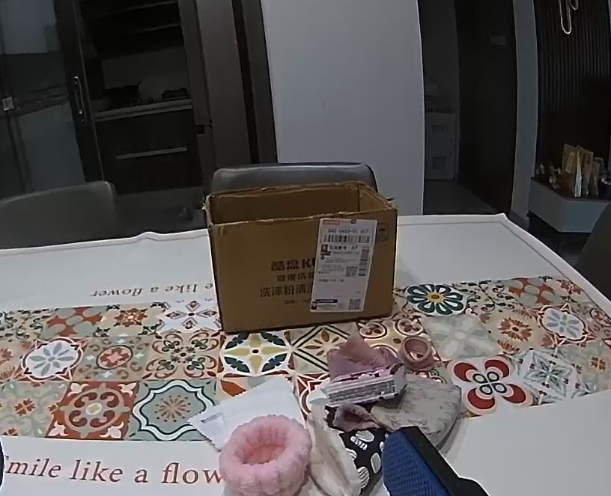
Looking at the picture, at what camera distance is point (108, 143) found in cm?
340.3

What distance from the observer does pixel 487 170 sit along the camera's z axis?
3374mm

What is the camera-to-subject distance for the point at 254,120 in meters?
1.670

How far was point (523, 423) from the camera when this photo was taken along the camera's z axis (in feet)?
1.407

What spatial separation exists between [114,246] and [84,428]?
20.92 inches

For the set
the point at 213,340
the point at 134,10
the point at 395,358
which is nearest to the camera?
the point at 395,358

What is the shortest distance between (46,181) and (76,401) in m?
1.613

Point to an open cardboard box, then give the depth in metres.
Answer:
(299, 258), 0.557 metres

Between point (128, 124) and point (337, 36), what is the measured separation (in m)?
2.369

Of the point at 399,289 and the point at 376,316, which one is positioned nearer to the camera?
the point at 376,316

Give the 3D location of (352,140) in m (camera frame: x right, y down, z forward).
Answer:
(0.188, -0.407, 1.722)

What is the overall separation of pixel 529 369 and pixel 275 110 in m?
1.359

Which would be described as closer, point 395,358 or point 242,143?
point 395,358

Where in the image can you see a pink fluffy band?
(263, 461)

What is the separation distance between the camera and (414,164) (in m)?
1.785

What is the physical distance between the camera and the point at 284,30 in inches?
60.44

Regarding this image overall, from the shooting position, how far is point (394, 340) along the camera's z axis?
22.51 inches

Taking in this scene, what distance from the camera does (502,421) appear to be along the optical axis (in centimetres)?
43.4

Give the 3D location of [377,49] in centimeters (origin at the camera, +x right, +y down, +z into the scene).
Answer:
(29.9, -73.3, 159.3)
